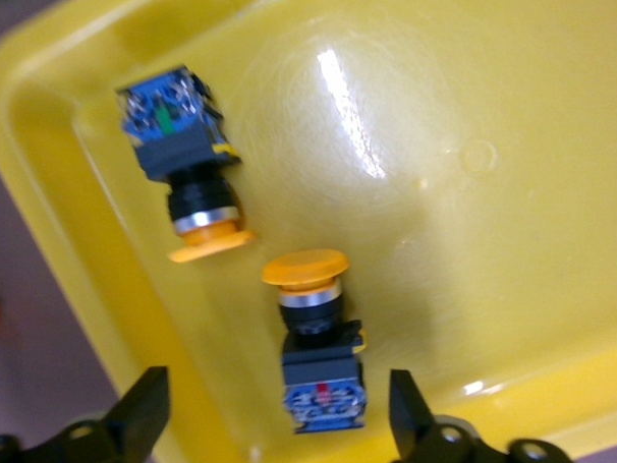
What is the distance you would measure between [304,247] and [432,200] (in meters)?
0.06

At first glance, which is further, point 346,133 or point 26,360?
point 26,360

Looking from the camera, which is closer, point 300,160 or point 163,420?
point 163,420

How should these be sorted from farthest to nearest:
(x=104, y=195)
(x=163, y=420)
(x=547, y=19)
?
(x=104, y=195)
(x=547, y=19)
(x=163, y=420)

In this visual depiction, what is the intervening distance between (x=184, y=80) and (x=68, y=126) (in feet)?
0.24

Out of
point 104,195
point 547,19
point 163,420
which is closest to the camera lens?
point 163,420

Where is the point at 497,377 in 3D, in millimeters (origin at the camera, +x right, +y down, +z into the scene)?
(93, 72, 192)

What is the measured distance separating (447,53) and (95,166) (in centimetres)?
17.7

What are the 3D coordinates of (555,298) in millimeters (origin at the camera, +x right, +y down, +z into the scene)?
(117, 32, 185)

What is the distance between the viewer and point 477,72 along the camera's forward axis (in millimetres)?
177

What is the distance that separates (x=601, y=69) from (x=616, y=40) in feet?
0.04

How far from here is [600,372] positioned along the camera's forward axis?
0.585 feet

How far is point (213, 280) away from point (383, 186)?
0.10 meters

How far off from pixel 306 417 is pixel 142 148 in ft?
0.45

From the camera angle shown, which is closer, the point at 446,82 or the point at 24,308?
the point at 446,82

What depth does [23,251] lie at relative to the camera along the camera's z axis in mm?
207

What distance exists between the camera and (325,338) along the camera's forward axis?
0.561 ft

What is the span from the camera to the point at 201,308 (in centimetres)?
20.2

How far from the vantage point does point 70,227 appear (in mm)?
179

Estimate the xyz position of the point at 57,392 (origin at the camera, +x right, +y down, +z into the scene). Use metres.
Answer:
(-0.139, 0.089, 0.215)

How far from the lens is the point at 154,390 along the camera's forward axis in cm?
13.5

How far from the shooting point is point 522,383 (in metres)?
0.19

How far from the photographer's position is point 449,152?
18.2 centimetres
